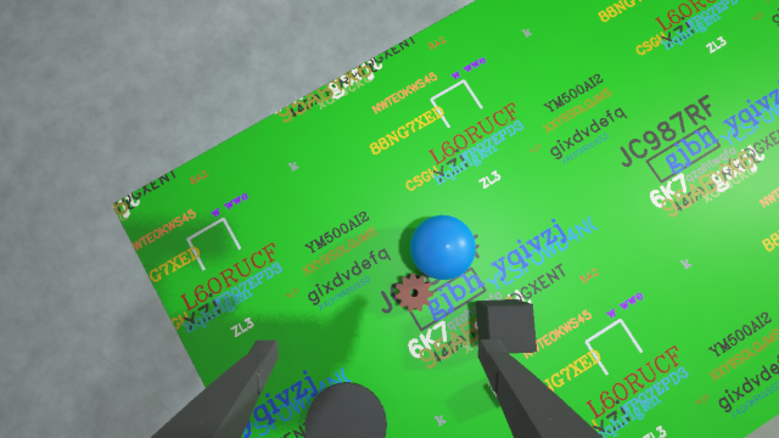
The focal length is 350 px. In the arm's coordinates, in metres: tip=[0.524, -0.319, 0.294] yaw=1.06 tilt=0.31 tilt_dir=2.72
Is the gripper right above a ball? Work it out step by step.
Ball: at (442, 247)
Where the gripper would land: (385, 296)
Error right in the picture ≈ 0.055 m
Error up in the picture ≈ 0.051 m
Picture right, in the arm's axes = (cos(yaw), sin(yaw)) = (cos(1.06), sin(1.06)) = (0.489, 0.872)
Picture up, in the arm's axes = (-sin(yaw), cos(yaw)) = (-0.872, 0.489)
Move = error right × picture right + error up × picture up = 0.055 × (0.489, 0.872) + 0.051 × (-0.872, 0.489) = (-0.018, 0.073) m
New position = tip + move = (0.524, -0.319) + (-0.018, 0.073) = (0.506, -0.246) m
Distance to move = √((-0.018)² + 0.073²) = 0.075 m
Lined up (within 0.02 m)? 0.075 ≥ 0.02, so no
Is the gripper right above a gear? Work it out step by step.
Gear: at (415, 298)
Where the gripper would land: (385, 296)
Error right in the picture ≈ 0.033 m
Error up in the picture ≈ -0.001 m
Picture right, in the arm's axes = (cos(yaw), sin(yaw)) = (cos(1.06), sin(1.06)) = (0.489, 0.872)
Picture up, in the arm's axes = (-sin(yaw), cos(yaw)) = (-0.872, 0.489)
Move = error right × picture right + error up × picture up = 0.033 × (0.489, 0.872) + (-0.001) × (-0.872, 0.489) = (0.017, 0.028) m
New position = tip + move = (0.524, -0.319) + (0.017, 0.028) = (0.541, -0.291) m
Distance to move = √(0.017² + 0.028²) = 0.033 m
Lined up (within 0.02 m)? 0.033 ≥ 0.02, so no
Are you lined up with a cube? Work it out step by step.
Cube: at (508, 324)
Where the gripper would land: (385, 296)
Error right in the picture ≈ 0.120 m
Error up in the picture ≈ -0.022 m
Picture right, in the arm's axes = (cos(yaw), sin(yaw)) = (cos(1.06), sin(1.06)) = (0.489, 0.872)
Picture up, in the arm's axes = (-sin(yaw), cos(yaw)) = (-0.872, 0.489)
Move = error right × picture right + error up × picture up = 0.120 × (0.489, 0.872) + (-0.022) × (-0.872, 0.489) = (0.078, 0.094) m
New position = tip + move = (0.524, -0.319) + (0.078, 0.094) = (0.602, -0.225) m
Distance to move = √(0.078² + 0.094²) = 0.122 m
Lined up (within 0.02 m)? 0.122 ≥ 0.02, so no
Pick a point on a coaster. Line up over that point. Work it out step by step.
Coaster: at (346, 413)
Where the gripper would land: (385, 296)
Error right in the picture ≈ -0.041 m
Error up in the picture ≈ -0.121 m
Picture right, in the arm's axes = (cos(yaw), sin(yaw)) = (cos(1.06), sin(1.06)) = (0.489, 0.872)
Picture up, in the arm's axes = (-sin(yaw), cos(yaw)) = (-0.872, 0.489)
Move = error right × picture right + error up × picture up = -0.041 × (0.489, 0.872) + (-0.121) × (-0.872, 0.489) = (0.085, -0.095) m
New position = tip + move = (0.524, -0.319) + (0.085, -0.095) = (0.609, -0.414) m
Distance to move = √(0.085² + (-0.095)²) = 0.127 m
Already lined up (within 0.02 m)? 0.127 ≥ 0.02, so no
